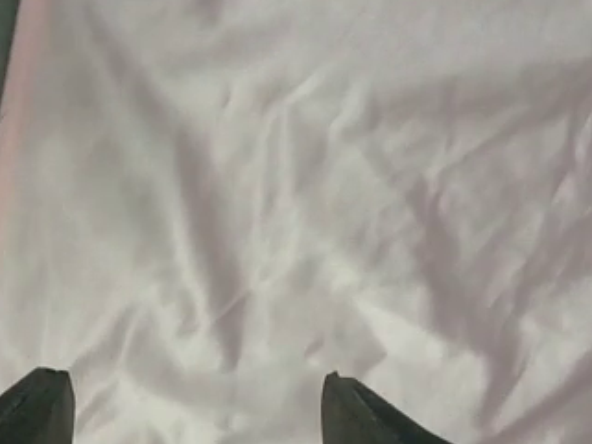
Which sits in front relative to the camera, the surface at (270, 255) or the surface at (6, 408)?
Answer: The surface at (6, 408).
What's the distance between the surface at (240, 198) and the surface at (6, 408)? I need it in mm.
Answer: 153 millimeters.
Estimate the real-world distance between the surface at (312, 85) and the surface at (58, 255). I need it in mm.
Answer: 105 millimeters.
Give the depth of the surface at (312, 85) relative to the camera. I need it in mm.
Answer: 261 millimeters.
